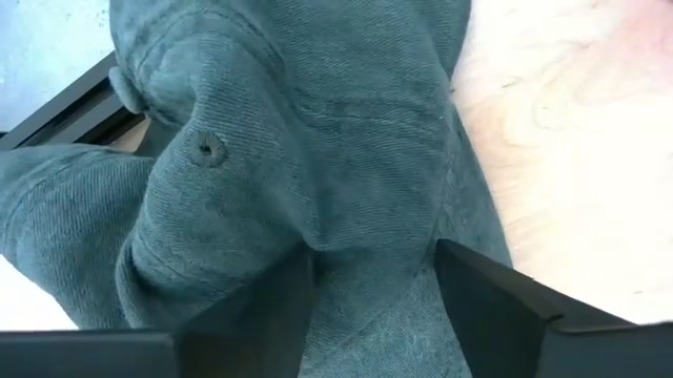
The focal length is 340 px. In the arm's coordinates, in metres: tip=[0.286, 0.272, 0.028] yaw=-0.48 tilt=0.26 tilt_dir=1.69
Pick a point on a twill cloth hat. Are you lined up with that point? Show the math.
Twill cloth hat: at (305, 158)
Going straight down, the gripper lands at: (370, 251)
Gap right in the image ≈ -0.017 m
Gap up in the image ≈ 0.031 m
Image right, in the arm's axes = (cos(yaw), sin(yaw)) = (cos(-0.48), sin(-0.48)) = (0.887, -0.462)
Image up, in the arm's axes = (-sin(yaw), cos(yaw)) = (0.462, 0.887)
Move = gap right * image right + gap up * image up = -0.017 * (0.887, -0.462) + 0.031 * (0.462, 0.887) = (-0.001, 0.035) m
Target = tip + move = (0.286, 0.272) + (-0.001, 0.035) = (0.285, 0.307) m
Length of the move = sqrt((-0.001)^2 + 0.035^2) = 0.035 m
Lined up (within 0.02 m)? 0.035 >= 0.02, so no
